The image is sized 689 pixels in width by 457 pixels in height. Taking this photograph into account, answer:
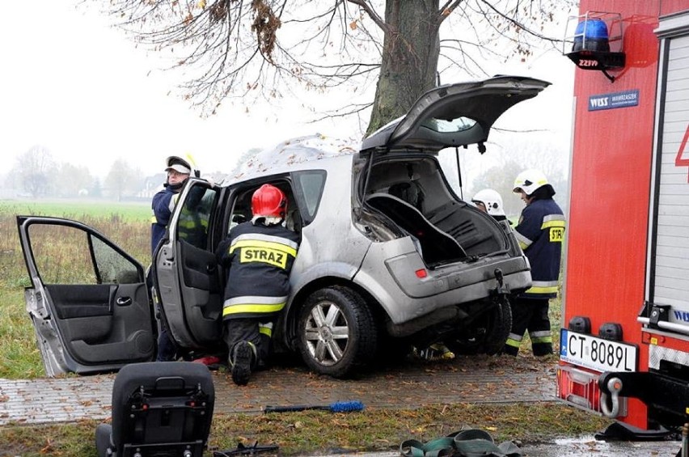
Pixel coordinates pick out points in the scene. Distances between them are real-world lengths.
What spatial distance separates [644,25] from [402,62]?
6958 mm

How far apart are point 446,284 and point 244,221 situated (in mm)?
2286

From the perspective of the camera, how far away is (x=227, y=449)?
5.28 m

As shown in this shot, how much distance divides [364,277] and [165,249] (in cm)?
176

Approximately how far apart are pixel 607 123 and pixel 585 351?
125 cm

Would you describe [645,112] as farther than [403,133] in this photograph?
No

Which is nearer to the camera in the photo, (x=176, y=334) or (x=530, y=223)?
(x=176, y=334)

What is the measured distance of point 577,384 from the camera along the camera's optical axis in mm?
4789

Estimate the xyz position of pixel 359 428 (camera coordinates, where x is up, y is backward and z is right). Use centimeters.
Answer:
(-134, -588, 10)

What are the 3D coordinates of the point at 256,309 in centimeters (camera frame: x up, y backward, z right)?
(-68, -734, -74)

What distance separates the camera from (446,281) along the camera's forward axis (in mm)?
7172

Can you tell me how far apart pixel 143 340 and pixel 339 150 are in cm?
259

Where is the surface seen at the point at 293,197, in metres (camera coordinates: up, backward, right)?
(0.28, -8.03, -0.46)

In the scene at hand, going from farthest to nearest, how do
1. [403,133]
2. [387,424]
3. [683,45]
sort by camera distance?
[403,133] > [387,424] > [683,45]

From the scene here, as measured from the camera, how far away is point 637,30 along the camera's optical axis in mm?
4527

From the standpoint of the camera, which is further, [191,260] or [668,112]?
[191,260]

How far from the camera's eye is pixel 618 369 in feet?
15.0

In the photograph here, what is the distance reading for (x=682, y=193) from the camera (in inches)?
167

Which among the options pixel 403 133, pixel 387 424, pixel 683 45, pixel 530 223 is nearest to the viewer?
pixel 683 45

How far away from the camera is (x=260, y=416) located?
607 centimetres

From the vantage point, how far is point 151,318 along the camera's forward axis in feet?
27.5

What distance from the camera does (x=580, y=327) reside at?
484 cm

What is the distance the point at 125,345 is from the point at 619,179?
517 centimetres
